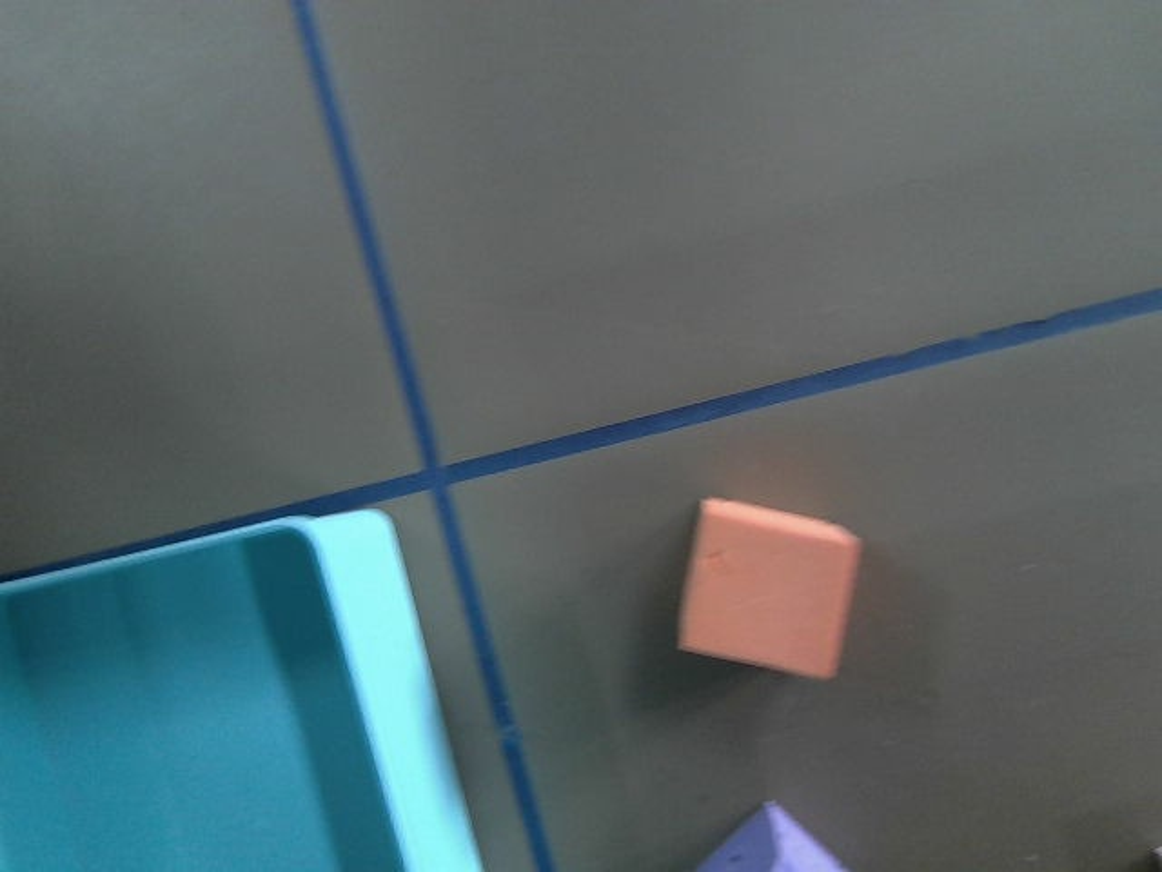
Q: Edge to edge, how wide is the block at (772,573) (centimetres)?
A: 6.9
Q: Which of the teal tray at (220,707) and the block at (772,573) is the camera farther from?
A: teal tray
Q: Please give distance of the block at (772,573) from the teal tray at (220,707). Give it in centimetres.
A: 29.9
